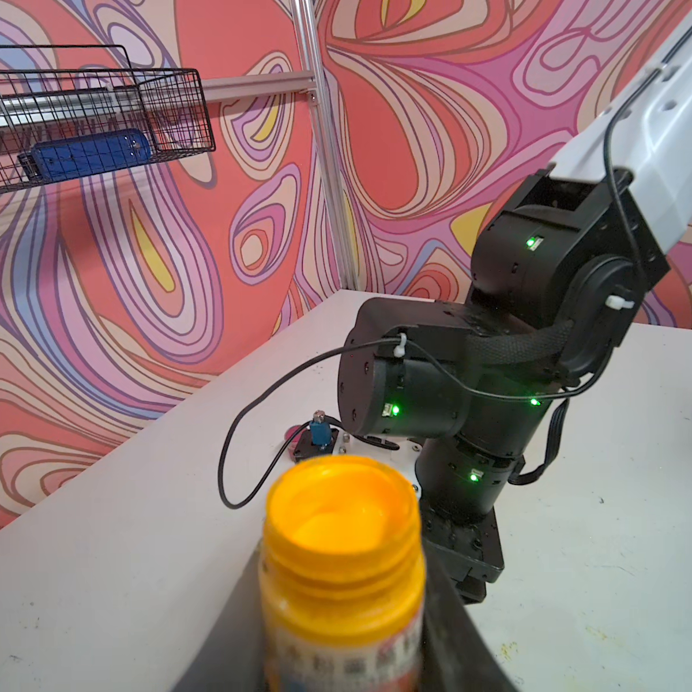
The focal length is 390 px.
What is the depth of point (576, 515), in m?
0.381
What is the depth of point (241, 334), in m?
0.810
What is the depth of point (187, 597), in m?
0.389
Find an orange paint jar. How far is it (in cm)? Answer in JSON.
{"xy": [343, 572], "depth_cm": 6.3}
